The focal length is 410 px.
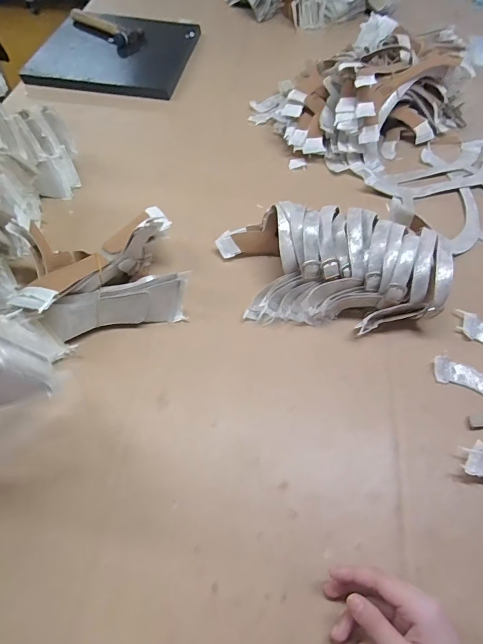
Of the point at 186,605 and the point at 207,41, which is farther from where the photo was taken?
the point at 207,41

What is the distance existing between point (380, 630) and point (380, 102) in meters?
0.737

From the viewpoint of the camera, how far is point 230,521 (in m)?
0.407

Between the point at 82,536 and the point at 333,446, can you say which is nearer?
the point at 82,536

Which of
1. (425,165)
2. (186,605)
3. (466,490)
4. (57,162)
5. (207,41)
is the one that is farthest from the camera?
(207,41)

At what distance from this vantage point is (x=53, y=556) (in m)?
0.388

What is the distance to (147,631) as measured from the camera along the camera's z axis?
1.181 feet

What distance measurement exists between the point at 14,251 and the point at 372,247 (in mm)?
477

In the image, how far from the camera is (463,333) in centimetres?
53.4

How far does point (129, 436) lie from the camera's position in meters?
0.456

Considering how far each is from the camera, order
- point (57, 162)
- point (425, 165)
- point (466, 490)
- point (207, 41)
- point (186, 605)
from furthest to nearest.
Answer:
point (207, 41) > point (425, 165) > point (57, 162) > point (466, 490) > point (186, 605)

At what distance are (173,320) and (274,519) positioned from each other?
10.45 inches

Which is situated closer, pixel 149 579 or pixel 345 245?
pixel 149 579

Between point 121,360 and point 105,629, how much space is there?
26.9 cm

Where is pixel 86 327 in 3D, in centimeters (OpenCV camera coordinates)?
(-19.1, 0.6, 50.9)

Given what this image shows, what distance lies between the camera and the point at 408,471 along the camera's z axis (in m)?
0.437

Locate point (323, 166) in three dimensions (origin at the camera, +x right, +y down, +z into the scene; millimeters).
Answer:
(143, -272, 723)

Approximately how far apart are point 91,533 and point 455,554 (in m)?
0.351

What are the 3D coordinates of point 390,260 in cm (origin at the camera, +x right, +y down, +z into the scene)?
(18.3, -7.6, 50.8)

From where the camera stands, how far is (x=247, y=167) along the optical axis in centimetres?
71.2

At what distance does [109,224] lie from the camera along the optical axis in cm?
63.9

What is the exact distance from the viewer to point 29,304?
1.527ft

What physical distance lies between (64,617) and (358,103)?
2.523 ft
